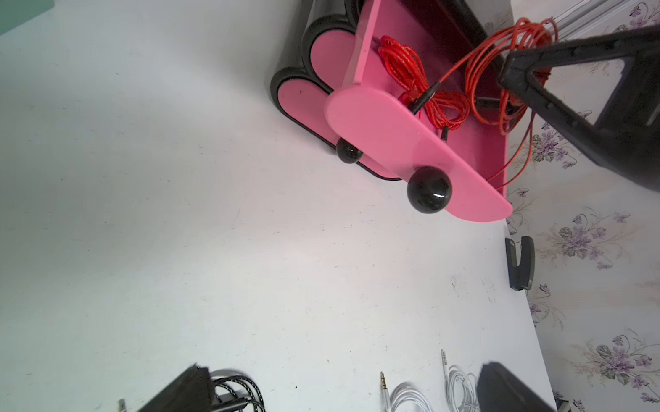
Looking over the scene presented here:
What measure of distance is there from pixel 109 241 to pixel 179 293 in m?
0.055

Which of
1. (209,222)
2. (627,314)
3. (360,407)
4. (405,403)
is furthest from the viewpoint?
(627,314)

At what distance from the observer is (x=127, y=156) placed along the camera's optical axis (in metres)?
0.217

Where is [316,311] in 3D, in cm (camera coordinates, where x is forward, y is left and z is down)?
(27.3, 1.3, 9.7)

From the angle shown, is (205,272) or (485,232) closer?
(205,272)

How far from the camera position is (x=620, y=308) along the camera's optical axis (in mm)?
521

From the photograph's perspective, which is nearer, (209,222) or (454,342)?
(209,222)

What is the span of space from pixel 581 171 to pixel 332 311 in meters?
0.644

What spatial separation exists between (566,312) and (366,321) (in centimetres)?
57.2

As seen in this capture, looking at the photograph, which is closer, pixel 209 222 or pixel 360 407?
pixel 209 222

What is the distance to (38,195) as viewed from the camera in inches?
7.22

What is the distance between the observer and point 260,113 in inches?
11.72

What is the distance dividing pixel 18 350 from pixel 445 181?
0.262 metres

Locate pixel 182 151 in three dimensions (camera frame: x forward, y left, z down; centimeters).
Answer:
(24.1, 11.9, -4.1)

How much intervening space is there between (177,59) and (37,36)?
8.4 cm

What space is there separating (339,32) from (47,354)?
0.885ft

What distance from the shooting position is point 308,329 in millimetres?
262

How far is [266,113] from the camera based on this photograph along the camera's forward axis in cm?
30.2

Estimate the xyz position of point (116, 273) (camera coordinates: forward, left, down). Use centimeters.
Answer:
(19.4, 14.0, 4.2)

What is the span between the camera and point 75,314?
0.582ft

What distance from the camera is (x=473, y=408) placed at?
0.370m

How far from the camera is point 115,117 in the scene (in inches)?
8.67

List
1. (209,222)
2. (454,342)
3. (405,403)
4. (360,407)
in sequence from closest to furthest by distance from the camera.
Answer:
(209,222)
(360,407)
(405,403)
(454,342)
